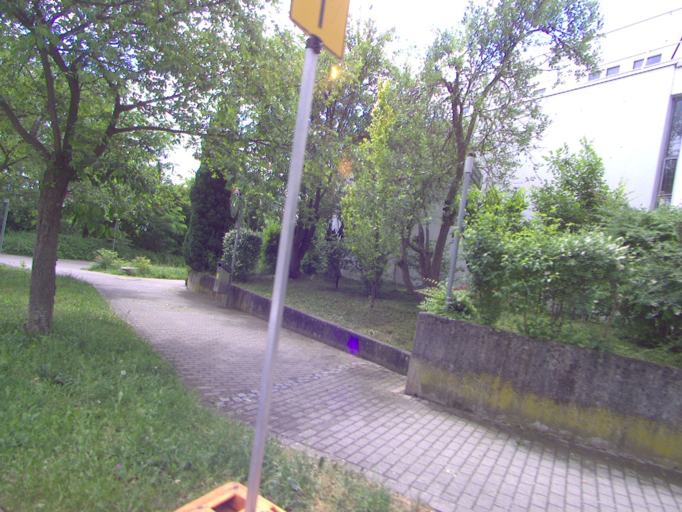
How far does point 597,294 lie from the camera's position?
542cm

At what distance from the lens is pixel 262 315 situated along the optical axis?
33.9 feet

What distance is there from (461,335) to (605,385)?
146cm

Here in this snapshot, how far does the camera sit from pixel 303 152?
1.86 metres

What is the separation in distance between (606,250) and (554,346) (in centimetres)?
109

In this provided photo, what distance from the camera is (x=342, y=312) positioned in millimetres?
9305

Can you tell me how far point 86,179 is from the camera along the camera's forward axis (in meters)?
4.76

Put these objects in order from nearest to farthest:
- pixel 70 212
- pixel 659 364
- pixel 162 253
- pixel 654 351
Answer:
pixel 659 364
pixel 654 351
pixel 70 212
pixel 162 253

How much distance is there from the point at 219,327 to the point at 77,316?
247 centimetres

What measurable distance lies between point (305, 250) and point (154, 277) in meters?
8.44

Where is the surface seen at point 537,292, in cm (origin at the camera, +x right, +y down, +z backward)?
(217, 39, -468)

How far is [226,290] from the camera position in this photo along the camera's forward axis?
1174 cm

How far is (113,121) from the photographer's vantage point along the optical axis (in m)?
5.64

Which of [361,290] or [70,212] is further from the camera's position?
[361,290]

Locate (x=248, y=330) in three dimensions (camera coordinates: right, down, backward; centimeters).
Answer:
(-188, 144, -844)

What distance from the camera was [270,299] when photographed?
1027 centimetres

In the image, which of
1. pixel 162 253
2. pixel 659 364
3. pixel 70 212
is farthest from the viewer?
pixel 162 253

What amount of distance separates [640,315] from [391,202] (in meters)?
4.42

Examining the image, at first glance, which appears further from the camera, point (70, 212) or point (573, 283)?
point (70, 212)

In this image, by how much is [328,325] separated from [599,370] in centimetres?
452

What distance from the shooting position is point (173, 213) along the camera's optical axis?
107ft

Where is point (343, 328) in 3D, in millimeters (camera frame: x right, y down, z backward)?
(45, 1271, -7625)

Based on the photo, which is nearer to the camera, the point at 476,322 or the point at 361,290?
the point at 476,322
